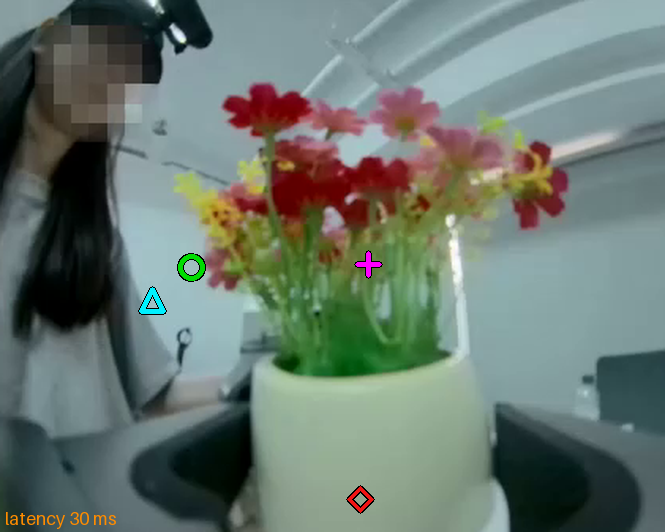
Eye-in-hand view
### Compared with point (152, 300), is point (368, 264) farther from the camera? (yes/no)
no

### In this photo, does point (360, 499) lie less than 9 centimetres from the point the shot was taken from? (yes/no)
yes

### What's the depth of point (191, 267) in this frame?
265.4 centimetres

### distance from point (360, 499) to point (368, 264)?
6.8 centimetres

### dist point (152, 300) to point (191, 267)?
58.5 centimetres

